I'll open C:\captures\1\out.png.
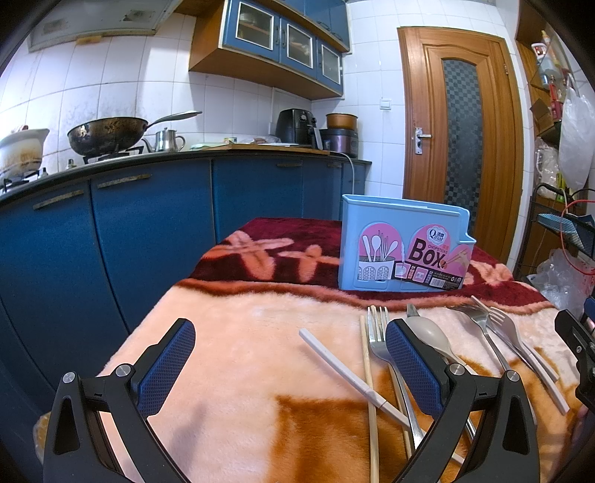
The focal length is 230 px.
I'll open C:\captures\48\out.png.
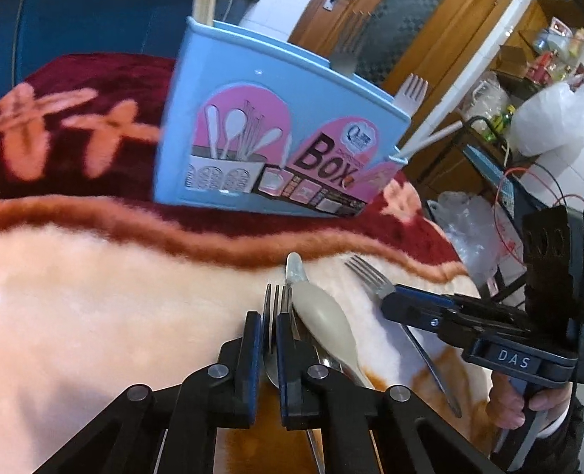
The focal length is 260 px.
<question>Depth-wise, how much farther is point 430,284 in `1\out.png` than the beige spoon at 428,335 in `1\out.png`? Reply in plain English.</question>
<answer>By about 87 mm.</answer>
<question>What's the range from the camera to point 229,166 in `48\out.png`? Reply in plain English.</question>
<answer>Around 143 mm.</answer>
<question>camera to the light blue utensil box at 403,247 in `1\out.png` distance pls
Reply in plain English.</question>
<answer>Around 242 mm.</answer>
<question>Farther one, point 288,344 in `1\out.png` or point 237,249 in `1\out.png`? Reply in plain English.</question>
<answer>Probably point 237,249 in `1\out.png`.</answer>
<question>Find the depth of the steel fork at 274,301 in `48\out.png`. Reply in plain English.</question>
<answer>I'd say 134 mm.</answer>
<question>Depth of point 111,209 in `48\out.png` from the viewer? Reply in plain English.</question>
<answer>Close to 123 mm.</answer>
